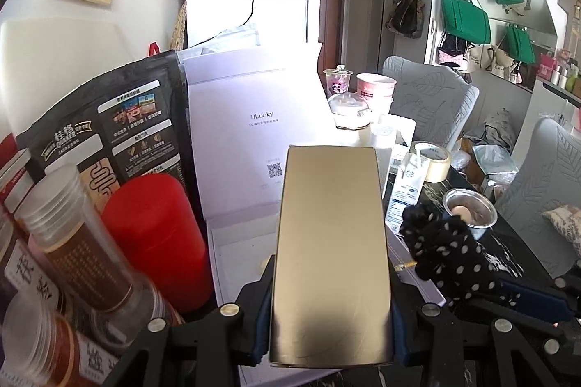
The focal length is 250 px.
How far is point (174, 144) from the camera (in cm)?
27.5
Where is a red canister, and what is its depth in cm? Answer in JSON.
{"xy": [149, 219], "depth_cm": 18.3}
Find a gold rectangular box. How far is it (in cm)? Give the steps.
Pixel: (331, 280)
Opposite edges: (276, 257), (386, 257)
Size in pixels = 386 − 276 = 110 px
True size ≈ 4.3 cm
Distance from the camera = focal length × true size / size in pixels = 250 × 4.3 / 110 = 9.8 cm
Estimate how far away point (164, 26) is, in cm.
60.4
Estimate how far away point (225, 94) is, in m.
0.35
